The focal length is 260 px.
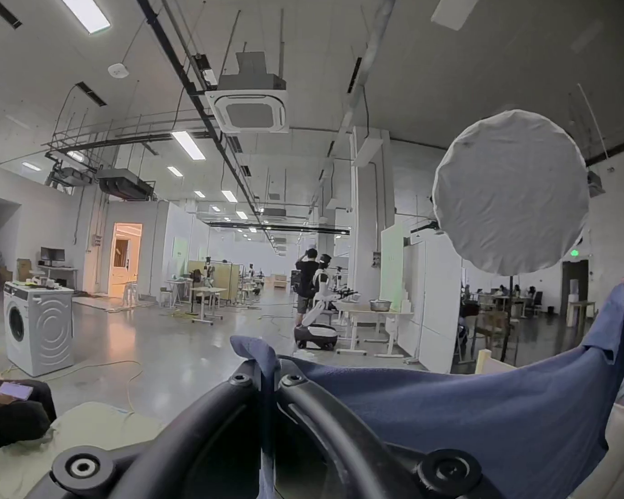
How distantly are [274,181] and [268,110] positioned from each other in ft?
17.569

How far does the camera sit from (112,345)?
2.719m

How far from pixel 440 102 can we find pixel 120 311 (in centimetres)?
898.2

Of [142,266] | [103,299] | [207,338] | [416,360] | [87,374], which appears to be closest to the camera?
[87,374]

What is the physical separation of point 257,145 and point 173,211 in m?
3.261

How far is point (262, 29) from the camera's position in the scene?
3411mm

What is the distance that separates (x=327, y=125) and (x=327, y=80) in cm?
169.5

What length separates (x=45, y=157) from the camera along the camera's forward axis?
4034 mm

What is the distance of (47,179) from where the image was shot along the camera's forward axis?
14.195 ft

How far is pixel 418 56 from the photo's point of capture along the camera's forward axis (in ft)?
12.775

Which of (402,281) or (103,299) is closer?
(402,281)

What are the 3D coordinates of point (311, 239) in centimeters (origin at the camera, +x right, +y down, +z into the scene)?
(-2.3, -28.8, 783.7)

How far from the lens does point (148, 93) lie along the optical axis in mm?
4516

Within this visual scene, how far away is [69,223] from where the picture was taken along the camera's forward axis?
16.991ft

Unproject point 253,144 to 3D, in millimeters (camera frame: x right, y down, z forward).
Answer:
(-1713, -3258, 7431)

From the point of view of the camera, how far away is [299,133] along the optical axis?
6866 mm

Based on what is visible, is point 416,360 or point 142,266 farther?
point 142,266
